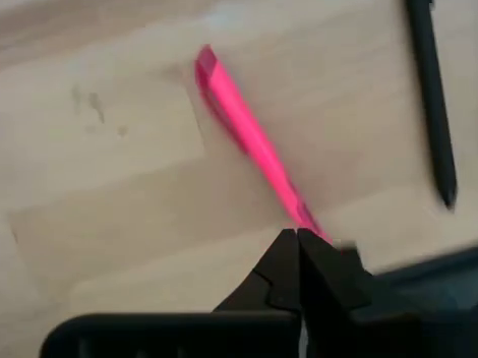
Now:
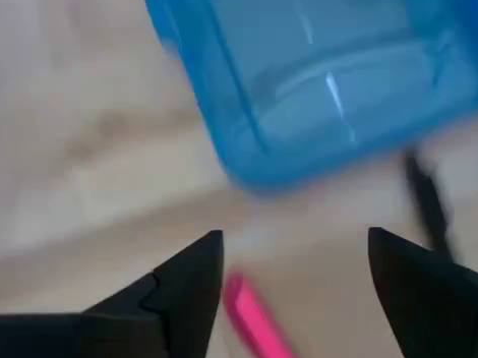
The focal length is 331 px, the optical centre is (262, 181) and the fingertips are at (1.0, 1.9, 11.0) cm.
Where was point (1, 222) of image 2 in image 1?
out of view
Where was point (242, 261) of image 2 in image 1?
[211, 42]
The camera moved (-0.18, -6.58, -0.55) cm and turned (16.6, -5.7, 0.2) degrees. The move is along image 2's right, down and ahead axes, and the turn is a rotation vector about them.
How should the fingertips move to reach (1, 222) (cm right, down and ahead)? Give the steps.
Match in image 1: out of view, so can't triangulate
Estimated depth ≈ 20.2 cm
Right of the camera ≈ -16.2 cm
Down from the camera ≈ 2.5 cm
Offset = (right, down, depth) - fingertips = (-16.2, 2.5, 20.2) - (1.0, 1.9, 11.0) = (-17.2, 0.6, 9.2) cm
If I closed now, would that point be between the fingertips? no
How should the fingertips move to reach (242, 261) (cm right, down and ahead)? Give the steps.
Match in image 1: (211, 42)
Lens distortion: small
With the camera's turn undone = (211, 42) rotated by (-16.6, 5.7, -0.2) degrees = (247, 146)
Disparity in y = 146 - 261 = -115 px
Pixels from centre = 146 - 181 = -35 px
Depth = (focal length × move down - pixels from centre × move ahead) / disparity = (331 × (-6.58) - (-35) × (-0.55)) / (-115) = (-2177.98 - 19.25) / (-115) = -2197.23 / (-115) = 19.1 cm
Right of the camera = (x - centre x) × depth / focal length = (242 - 262) × 19.1 / 331 = -1.2 cm
Down from the camera = (y - centre y) × depth / focal length = (261 - 181) × 19.1 / 331 = 4.6 cm
Offset = (right, down, depth) - fingertips = (-1.2, 4.6, 19.1) - (1.0, 1.9, 11.0) = (-2.2, 2.7, 8.1) cm
If I closed now, would that point be between the fingertips? no
